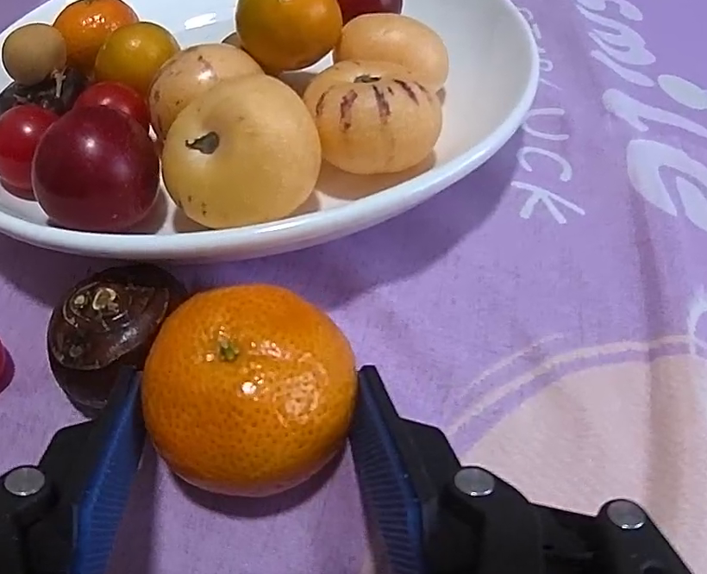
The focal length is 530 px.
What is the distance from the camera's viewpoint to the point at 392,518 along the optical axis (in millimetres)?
85

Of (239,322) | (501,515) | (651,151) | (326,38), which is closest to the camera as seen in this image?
(501,515)

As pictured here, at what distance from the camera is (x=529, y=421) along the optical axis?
13.3cm

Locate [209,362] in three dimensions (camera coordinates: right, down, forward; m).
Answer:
(-0.028, 0.015, 0.099)

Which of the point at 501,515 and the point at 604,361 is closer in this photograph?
the point at 501,515

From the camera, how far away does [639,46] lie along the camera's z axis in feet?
0.87

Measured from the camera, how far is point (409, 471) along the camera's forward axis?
0.08m

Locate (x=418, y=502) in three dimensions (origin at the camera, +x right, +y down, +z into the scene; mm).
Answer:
(11, 33, 78)

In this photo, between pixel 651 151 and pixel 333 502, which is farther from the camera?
pixel 651 151

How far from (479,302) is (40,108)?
0.535 ft

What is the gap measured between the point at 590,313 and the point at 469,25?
0.462 feet

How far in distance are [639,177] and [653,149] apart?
25mm

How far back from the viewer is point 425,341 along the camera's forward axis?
0.482 ft

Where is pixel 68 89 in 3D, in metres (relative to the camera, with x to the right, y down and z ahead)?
(-0.112, -0.080, 0.180)

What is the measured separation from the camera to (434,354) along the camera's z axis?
0.473 ft

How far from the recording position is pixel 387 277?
0.16 metres

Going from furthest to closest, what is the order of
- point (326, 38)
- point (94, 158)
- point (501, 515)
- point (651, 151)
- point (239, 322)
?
point (651, 151) → point (326, 38) → point (94, 158) → point (239, 322) → point (501, 515)

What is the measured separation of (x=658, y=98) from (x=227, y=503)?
10.38 inches

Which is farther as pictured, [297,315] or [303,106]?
[303,106]

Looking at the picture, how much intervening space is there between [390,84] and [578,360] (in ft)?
0.32

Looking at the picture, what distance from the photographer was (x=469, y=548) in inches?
2.79

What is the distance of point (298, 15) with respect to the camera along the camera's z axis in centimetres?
16.1

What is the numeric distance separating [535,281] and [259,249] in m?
0.09
